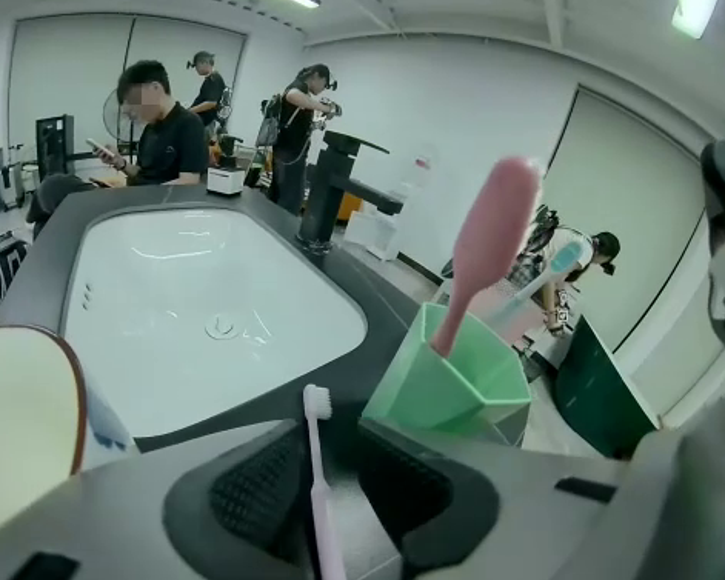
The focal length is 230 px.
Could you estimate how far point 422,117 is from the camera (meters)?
About 2.392m from the camera.

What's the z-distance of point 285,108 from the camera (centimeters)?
Its depth is about 139.1cm.

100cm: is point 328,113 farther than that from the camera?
yes

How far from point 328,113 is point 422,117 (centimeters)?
Looks like 151.6cm.

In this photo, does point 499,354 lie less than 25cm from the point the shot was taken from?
yes

